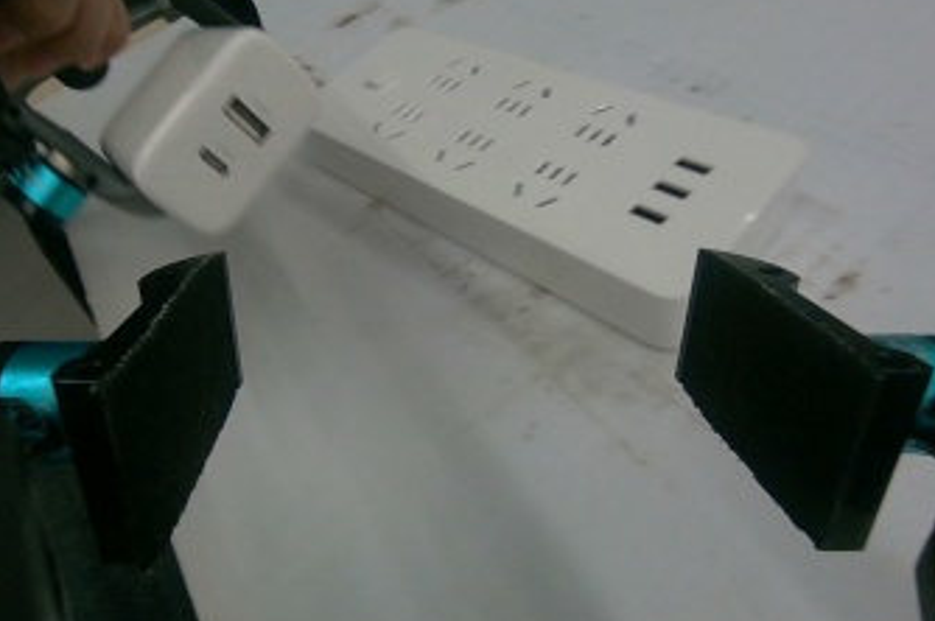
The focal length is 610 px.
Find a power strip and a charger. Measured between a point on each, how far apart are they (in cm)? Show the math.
Power strip: pixel (575, 174), depth ≈ 22.9 cm
Charger: pixel (208, 127), depth ≈ 14.9 cm
Difference in the image plane ≈ 11.2 cm
Depth difference = 22.9 − 14.9 = 8.0 cm
Straight-line distance = √(difference in the image plane² + depth difference²) = √(11.2² + 8.0²) = 13.8 cm
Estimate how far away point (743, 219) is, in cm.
19.7
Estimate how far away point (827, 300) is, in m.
0.205
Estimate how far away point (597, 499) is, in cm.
18.5
